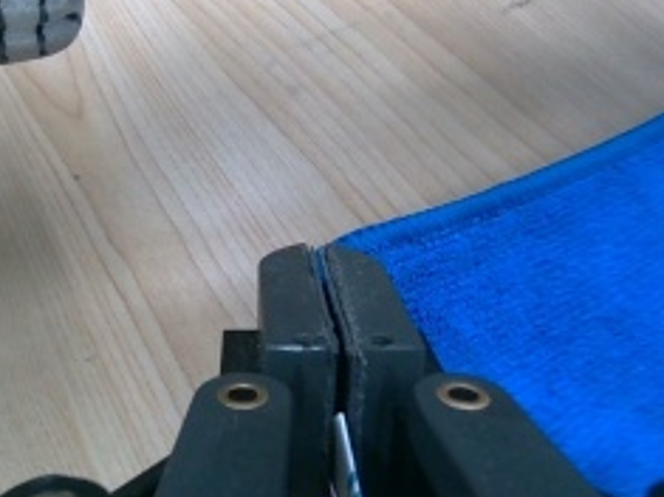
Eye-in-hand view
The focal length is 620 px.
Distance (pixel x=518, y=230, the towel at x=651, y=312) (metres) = 0.041
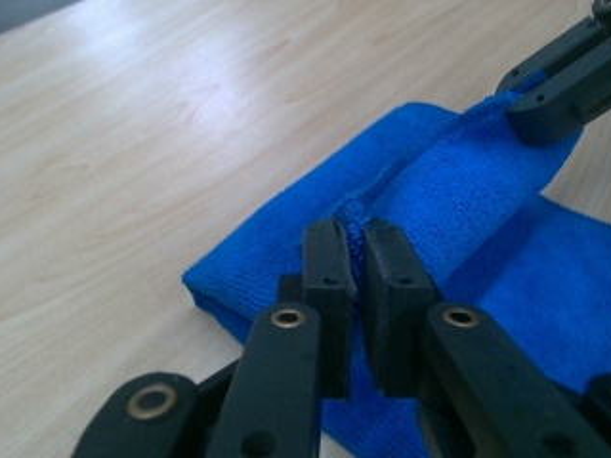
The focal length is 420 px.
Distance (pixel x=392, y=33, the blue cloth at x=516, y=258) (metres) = 0.210
